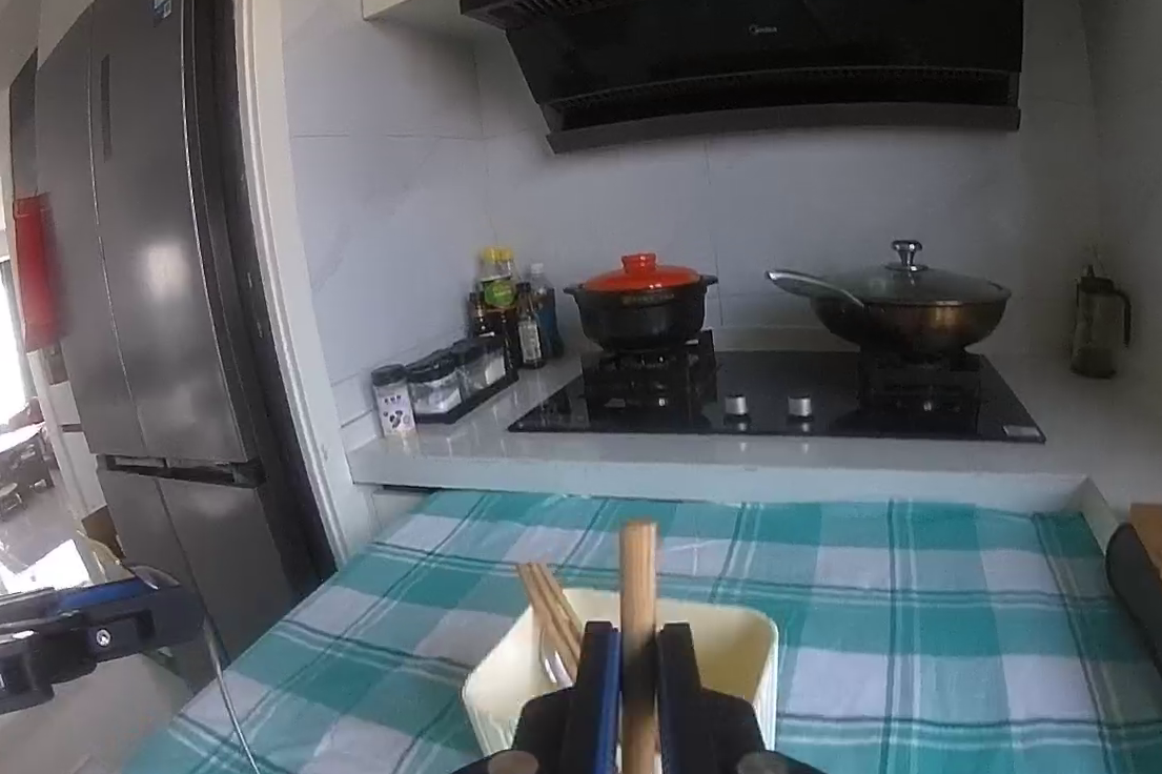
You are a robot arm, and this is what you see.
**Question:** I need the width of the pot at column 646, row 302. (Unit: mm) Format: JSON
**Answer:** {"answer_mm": 205}

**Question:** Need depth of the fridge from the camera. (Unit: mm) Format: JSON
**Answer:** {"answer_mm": 947}

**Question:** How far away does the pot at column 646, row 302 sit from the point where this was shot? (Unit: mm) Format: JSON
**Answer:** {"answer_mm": 948}

